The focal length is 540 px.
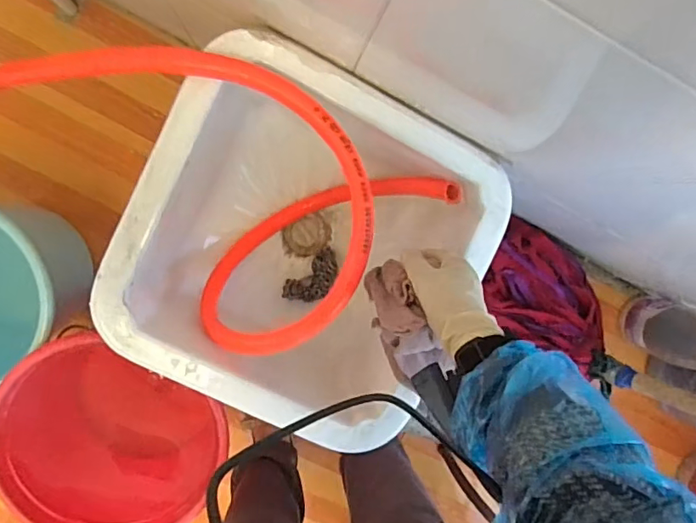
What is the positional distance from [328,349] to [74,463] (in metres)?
0.495

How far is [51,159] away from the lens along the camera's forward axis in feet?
3.053

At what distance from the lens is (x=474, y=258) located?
1.977ft

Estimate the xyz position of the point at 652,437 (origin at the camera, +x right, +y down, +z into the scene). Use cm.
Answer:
(63.4, 36.6, 113.0)

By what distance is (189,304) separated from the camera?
72.5 cm

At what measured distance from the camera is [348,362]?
0.738 metres

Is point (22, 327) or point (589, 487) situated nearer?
point (589, 487)

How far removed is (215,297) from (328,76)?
1.034 ft

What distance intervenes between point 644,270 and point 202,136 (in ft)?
2.788

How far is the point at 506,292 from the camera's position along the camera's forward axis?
0.959 metres

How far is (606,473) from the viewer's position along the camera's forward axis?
1.051ft

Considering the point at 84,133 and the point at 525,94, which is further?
the point at 84,133

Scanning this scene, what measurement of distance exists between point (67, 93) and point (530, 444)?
871 millimetres

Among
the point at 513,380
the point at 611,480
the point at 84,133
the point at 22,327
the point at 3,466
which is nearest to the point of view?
the point at 611,480

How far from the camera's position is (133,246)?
0.557 meters

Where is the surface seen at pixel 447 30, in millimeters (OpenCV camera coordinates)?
(110, -256, 596)

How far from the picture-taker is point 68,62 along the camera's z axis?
505mm

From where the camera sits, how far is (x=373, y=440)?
2.006ft

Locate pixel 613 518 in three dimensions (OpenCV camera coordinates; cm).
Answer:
(15.3, 14.8, 31.2)

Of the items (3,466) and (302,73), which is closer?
(302,73)

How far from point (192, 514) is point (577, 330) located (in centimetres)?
70.2

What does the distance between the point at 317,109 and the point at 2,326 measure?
0.612m

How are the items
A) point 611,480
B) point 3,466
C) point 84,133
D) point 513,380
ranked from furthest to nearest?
point 84,133 > point 3,466 > point 513,380 > point 611,480
